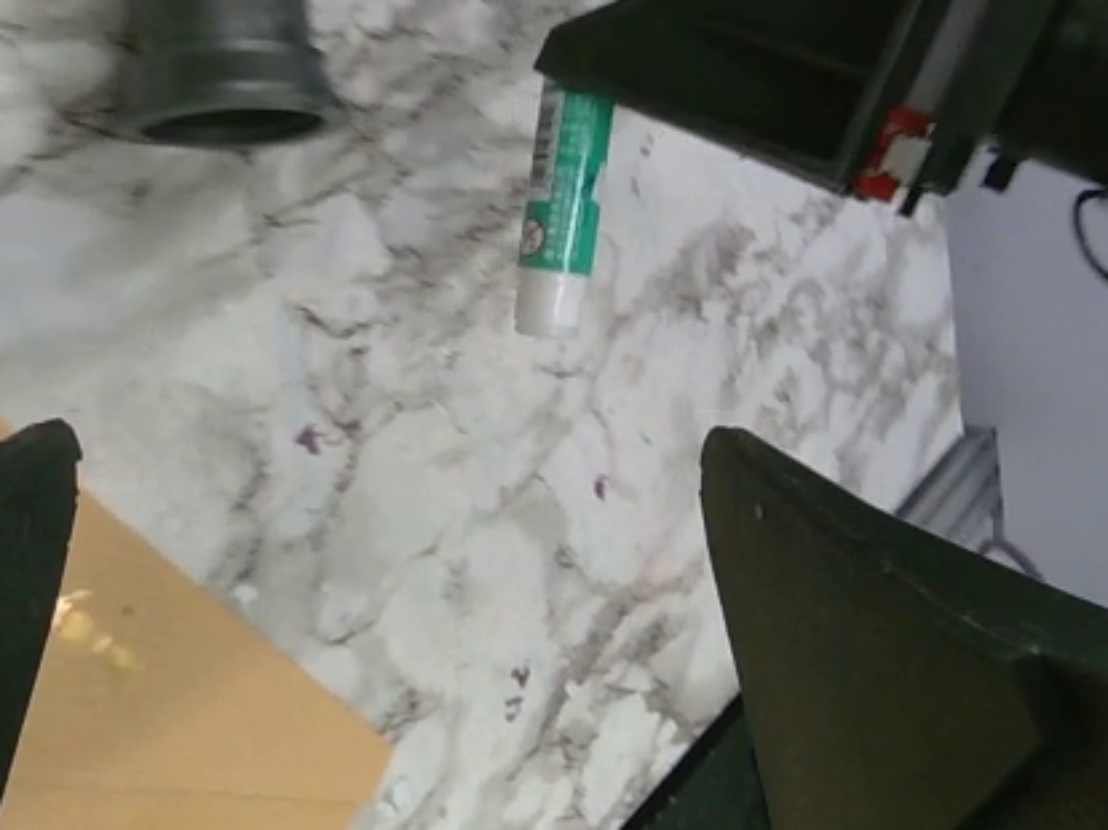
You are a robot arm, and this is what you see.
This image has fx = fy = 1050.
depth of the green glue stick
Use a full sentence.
The distance from the camera to the green glue stick comes out to 26.1cm.
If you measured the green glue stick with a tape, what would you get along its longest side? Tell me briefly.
End to end, the green glue stick spans about 6.1cm.
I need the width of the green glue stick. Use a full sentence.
From the image, the width of the green glue stick is estimated at 1.8cm.
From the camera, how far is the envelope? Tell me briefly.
The camera is separated from the envelope by 26.8cm.
